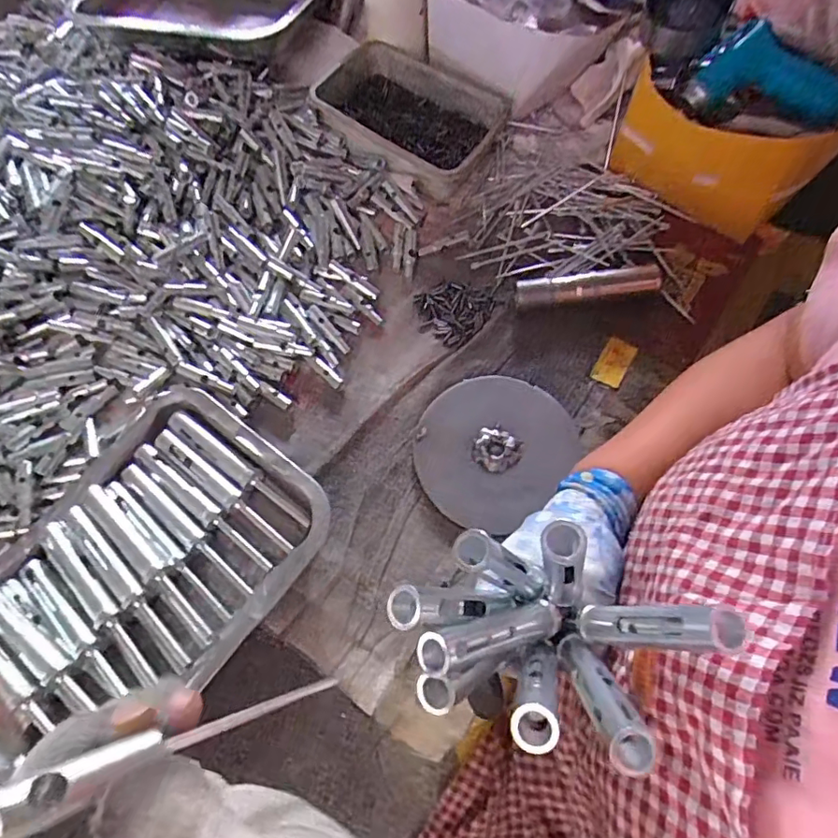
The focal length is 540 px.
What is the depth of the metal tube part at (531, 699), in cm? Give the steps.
Edge pixels: (536, 645), (536, 755)
Physical span: about 5.0 cm
Span in pixels = 755 - 645 = 110 px
Distance = focal length * physical span / span in pixels = 540 * 5.0 / 110 = 24.5 cm
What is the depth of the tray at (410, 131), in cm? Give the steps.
Edge pixels: (334, 67), (480, 160)
Physical span: about 17.3 cm
Span in pixels = sqrt((480 - 334)^2 + (160 - 67)^2) = 173 px
Distance = focal length * physical span / span in pixels = 540 * 17.3 / 173 = 54.0 cm
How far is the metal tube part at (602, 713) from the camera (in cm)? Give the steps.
Edge pixels: (574, 634), (644, 776)
Physical span: about 7.0 cm
Span in pixels = sqrt((644 - 574)^2 + (776 - 634)^2) = 158 px
Distance = focal length * physical span / span in pixels = 540 * 7.0 / 158 = 23.9 cm
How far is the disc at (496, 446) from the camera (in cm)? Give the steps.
Edge pixels: (551, 395), (437, 510)
Physical span: about 12.8 cm
Span in pixels = sqrt((551 - 437)^2 + (510 - 395)^2) = 162 px
Distance = focal length * physical span / span in pixels = 540 * 12.8 / 162 = 42.7 cm
